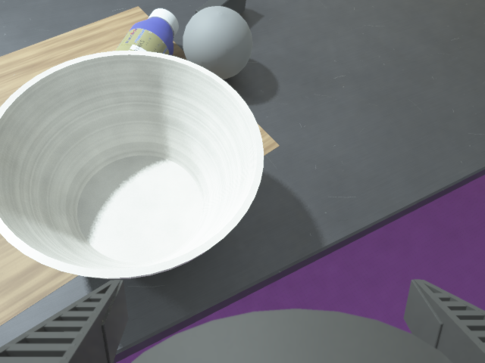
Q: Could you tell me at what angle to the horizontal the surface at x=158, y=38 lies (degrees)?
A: 36
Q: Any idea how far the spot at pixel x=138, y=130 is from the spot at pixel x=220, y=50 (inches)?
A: 4.1
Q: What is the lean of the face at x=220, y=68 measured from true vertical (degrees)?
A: 1
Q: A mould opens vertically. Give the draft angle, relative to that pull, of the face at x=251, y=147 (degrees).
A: 15
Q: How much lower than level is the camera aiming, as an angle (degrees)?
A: 58
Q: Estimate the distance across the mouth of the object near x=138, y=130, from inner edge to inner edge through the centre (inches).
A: 6.3
